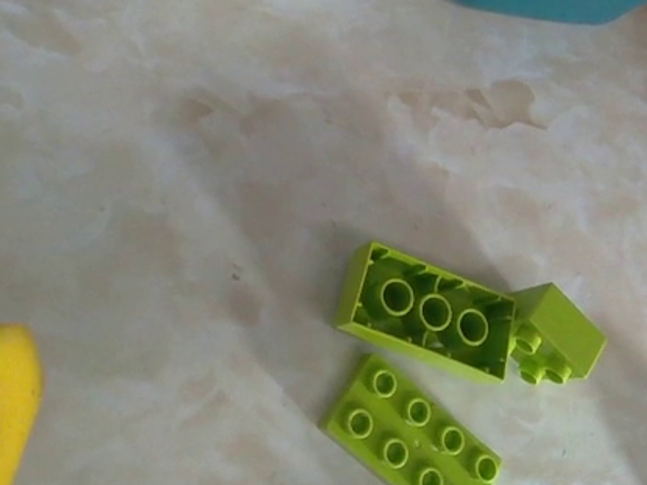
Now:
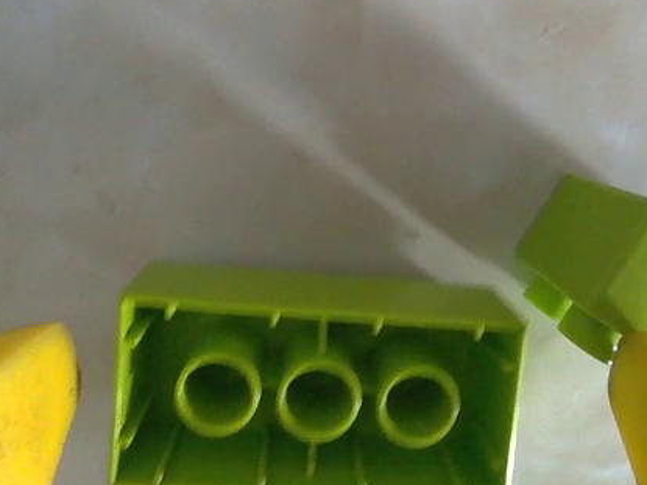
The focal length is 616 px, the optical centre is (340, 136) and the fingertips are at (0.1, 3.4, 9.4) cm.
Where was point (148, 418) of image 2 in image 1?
[366, 301]
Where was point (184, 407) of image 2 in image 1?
[382, 299]
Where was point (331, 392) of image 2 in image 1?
[439, 311]
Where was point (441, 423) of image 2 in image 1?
[480, 337]
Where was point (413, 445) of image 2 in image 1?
[469, 343]
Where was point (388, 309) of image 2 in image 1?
[467, 279]
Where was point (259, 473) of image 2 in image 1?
[408, 336]
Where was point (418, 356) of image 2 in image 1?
[473, 305]
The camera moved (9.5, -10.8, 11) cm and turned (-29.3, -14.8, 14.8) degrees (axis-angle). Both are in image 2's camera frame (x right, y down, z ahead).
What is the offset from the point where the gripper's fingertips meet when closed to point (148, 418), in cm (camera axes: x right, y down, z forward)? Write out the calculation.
Match in image 1: (366, 301)
Lens distortion: small
Without the rotation = (366, 301) rotated by (29.3, 14.8, -14.8) degrees = (534, -54)
Shift in y = -54 - 418 = -472 px
Pixels from centre = -54 - 136 = -190 px
Depth = (focal length * move down - pixels from centre * move ahead) / shift = (616 * (-10.8) - (-190) * 11) / (-472) = (-6652.8 - (-2090)) / (-472) = -4562.8 / (-472) = 9.7 cm
Right of the camera = (x - centre x) * depth / focal length = (148 - 340) * 9.7 / 616 = -3.0 cm
Down from the camera = (y - centre y) * depth / focal length = (418 - 136) * 9.7 / 616 = 4.4 cm
Offset = (right, down, depth) - fingertips = (-3.0, 4.4, 9.7) - (0.1, 3.4, 9.4) = (-3.1, 1.0, 0.3) cm
Would closing now pinch that exact spot? maybe
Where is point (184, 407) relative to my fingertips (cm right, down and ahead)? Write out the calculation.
Match in image 1: (382, 299)
Lens distortion: small
Without the rotation = (382, 299) rotated by (29.3, 14.8, -14.8) degrees = (552, -61)
Shift in y = -61 - 407 = -468 px
Pixels from centre = -61 - 136 = -197 px
Depth = (focal length * move down - pixels from centre * move ahead) / shift = (616 * (-10.8) - (-197) * 11) / (-468) = (-6652.8 - (-2167)) / (-468) = -4485.8 / (-468) = 9.6 cm
Right of the camera = (x - centre x) * depth / focal length = (184 - 340) * 9.6 / 616 = -2.4 cm
Down from the camera = (y - centre y) * depth / focal length = (407 - 136) * 9.6 / 616 = 4.2 cm
Offset = (right, down, depth) - fingertips = (-2.4, 4.2, 9.6) - (0.1, 3.4, 9.4) = (-2.5, 0.8, 0.2) cm
Would closing now pinch that exact spot? maybe
